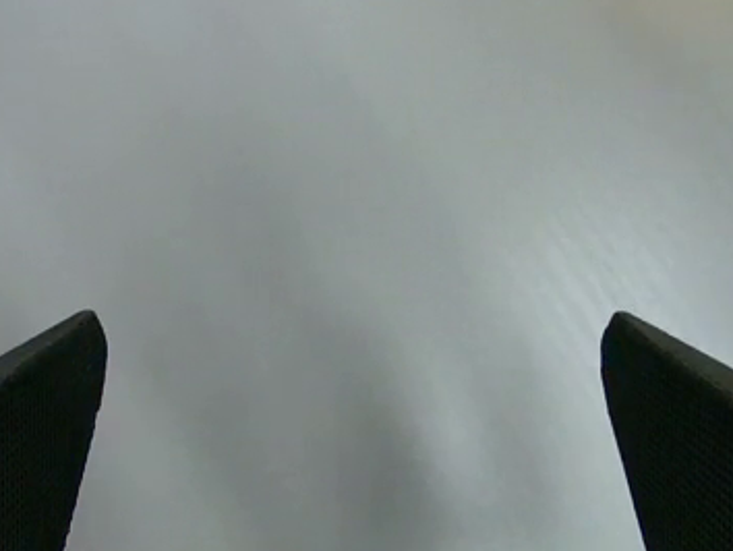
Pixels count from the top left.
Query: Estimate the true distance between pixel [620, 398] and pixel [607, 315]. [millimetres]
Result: Roughly 83 millimetres
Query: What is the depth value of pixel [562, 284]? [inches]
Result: Roughly 8.8 inches
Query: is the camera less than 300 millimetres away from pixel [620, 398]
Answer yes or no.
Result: Yes
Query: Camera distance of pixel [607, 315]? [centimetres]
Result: Roughly 22.4 centimetres
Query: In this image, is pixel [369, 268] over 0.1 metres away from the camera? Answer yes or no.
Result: Yes
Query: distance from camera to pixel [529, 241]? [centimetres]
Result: Roughly 22.6 centimetres
